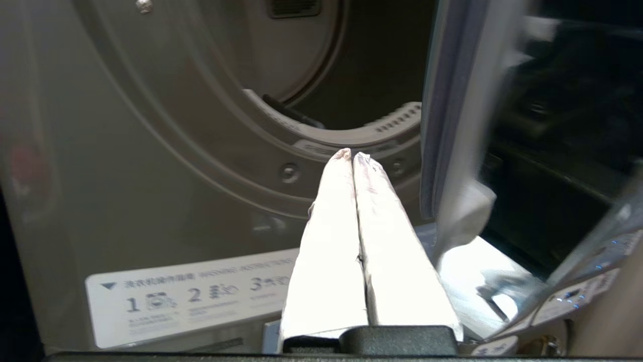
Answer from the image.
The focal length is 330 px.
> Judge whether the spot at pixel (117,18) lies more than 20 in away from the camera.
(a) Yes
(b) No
(b)
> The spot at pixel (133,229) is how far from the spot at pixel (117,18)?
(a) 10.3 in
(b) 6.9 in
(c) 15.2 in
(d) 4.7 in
(b)
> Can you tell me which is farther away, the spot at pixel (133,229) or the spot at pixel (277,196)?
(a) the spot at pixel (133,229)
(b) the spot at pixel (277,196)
(b)
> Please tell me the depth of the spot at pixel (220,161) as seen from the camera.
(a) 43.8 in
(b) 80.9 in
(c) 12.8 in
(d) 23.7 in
(c)
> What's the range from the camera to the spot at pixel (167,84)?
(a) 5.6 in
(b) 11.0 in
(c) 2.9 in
(b)
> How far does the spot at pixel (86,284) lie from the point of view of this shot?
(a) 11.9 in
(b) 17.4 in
(a)
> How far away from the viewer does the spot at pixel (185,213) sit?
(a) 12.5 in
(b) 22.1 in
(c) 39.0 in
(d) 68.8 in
(a)
